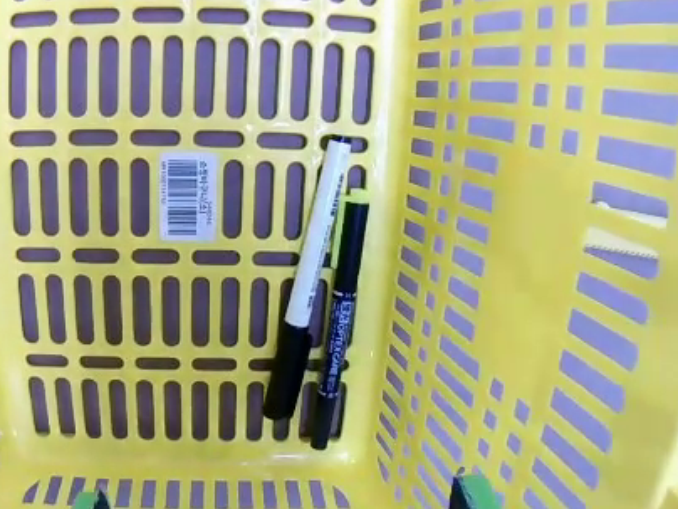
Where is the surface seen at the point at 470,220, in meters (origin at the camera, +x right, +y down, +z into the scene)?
(0.049, -0.013, 0.223)

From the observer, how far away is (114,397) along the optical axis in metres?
0.283

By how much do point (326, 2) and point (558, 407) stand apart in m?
0.192

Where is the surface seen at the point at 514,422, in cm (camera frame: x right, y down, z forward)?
(6.0, 5.5, 19.3)

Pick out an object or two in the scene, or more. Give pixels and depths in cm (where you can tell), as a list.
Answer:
- white band (314,261)
- barcode sticker (188,197): 26.6 cm
- thin black pen (341,323): 28.9 cm

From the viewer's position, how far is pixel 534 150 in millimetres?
185

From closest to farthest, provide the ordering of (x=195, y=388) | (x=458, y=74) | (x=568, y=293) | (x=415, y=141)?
(x=568, y=293), (x=458, y=74), (x=415, y=141), (x=195, y=388)

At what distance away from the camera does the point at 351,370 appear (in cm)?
30.4

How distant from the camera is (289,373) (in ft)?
0.949

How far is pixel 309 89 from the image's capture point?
0.266m

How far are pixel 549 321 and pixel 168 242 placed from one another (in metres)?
0.171

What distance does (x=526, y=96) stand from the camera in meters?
0.187

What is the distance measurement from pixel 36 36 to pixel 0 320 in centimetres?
13.7

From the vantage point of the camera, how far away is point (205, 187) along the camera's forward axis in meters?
0.266

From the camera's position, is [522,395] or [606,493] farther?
[522,395]

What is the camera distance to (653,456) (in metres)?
0.133

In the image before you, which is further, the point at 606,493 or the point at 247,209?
the point at 247,209

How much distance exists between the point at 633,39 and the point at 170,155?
0.632ft
